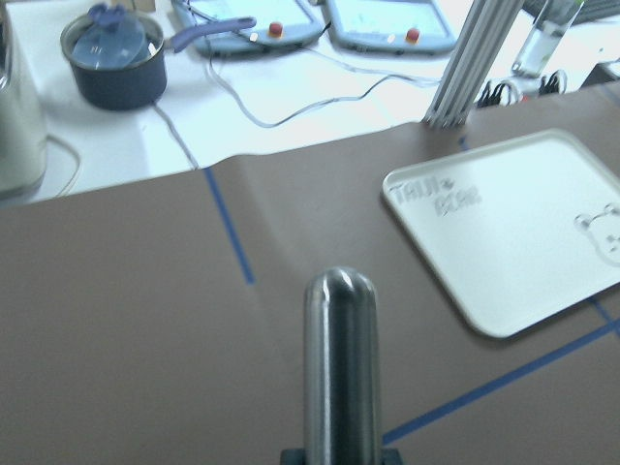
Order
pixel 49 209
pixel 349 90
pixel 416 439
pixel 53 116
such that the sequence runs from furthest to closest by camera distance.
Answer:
pixel 349 90
pixel 53 116
pixel 49 209
pixel 416 439

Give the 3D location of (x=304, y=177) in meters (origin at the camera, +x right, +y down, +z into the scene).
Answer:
(-0.008, -0.077, 0.602)

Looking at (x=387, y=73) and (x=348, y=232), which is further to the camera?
(x=387, y=73)

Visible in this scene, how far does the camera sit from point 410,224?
0.577 m

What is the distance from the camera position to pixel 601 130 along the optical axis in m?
0.753

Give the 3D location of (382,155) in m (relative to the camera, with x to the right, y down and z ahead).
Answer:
(0.103, -0.115, 0.647)

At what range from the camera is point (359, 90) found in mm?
910

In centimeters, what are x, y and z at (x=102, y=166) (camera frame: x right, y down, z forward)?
(-32.8, -10.9, 70.9)

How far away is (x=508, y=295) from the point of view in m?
0.533

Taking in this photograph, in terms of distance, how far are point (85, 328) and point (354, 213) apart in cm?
33.0

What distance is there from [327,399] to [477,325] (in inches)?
17.44

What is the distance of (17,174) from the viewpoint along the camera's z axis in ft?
2.003

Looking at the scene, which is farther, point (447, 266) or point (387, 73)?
point (387, 73)

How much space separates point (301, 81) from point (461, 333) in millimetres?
608

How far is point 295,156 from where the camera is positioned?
2.044 ft

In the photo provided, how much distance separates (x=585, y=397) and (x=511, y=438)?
105 mm

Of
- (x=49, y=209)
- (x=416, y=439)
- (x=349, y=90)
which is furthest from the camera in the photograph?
(x=349, y=90)

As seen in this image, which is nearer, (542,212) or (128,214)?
(128,214)

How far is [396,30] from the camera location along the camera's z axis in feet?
3.366

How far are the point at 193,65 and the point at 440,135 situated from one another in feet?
1.657

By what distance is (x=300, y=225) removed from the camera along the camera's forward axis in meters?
0.554

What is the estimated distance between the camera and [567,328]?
51.8cm

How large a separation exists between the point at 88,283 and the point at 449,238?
422 millimetres
